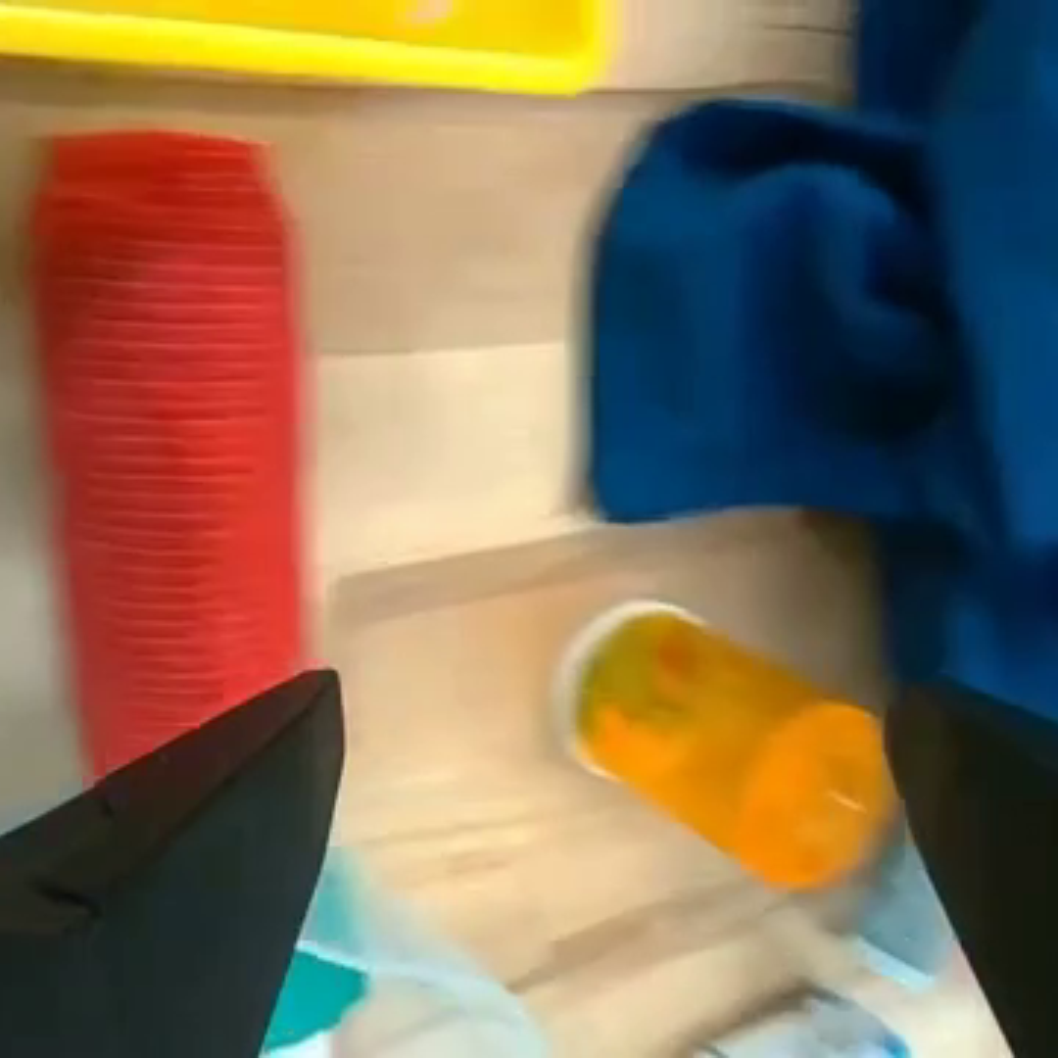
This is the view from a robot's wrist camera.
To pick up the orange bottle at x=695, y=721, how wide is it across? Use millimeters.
Looks like 37 mm.
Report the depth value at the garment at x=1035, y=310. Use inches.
Its depth is about 7.4 in.
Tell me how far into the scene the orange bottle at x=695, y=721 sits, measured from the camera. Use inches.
I'd say 7.8 in.
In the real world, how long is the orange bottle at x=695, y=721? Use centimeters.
close to 8.0 cm
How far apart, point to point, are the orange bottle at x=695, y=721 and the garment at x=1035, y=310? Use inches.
It's about 4.2 in.
